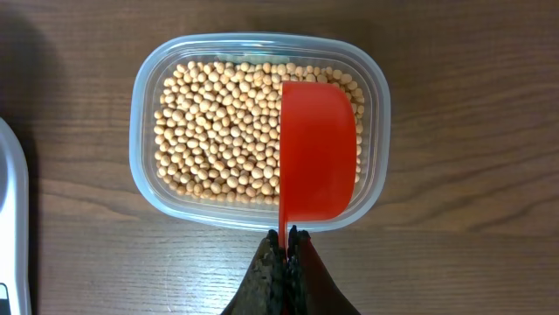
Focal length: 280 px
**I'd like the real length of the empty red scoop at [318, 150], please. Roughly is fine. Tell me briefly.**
That's around 53 millimetres.

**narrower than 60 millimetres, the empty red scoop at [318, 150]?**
yes

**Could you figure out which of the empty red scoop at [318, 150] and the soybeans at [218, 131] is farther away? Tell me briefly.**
I think the soybeans.

